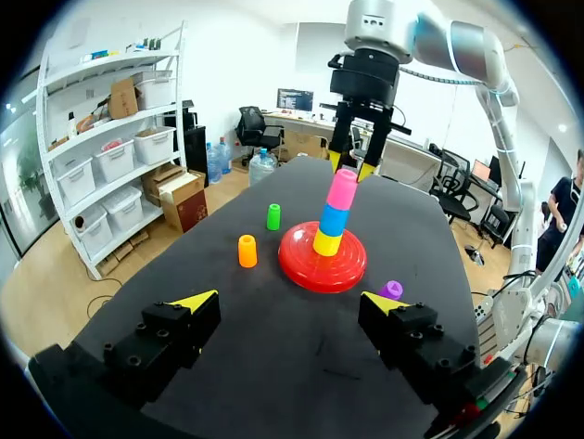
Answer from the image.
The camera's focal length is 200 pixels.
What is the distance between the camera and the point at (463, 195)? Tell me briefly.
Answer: About 69.3 in from the camera.
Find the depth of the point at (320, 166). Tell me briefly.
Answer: Maybe 33.1 in.
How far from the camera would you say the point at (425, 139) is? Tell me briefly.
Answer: Approximately 92.7 in.
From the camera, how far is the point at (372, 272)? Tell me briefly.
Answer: Somewhere near 13.9 in.
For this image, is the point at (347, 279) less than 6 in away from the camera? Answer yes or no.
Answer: No
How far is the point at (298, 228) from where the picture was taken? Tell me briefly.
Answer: The camera is 15.9 in from the point at (298, 228).
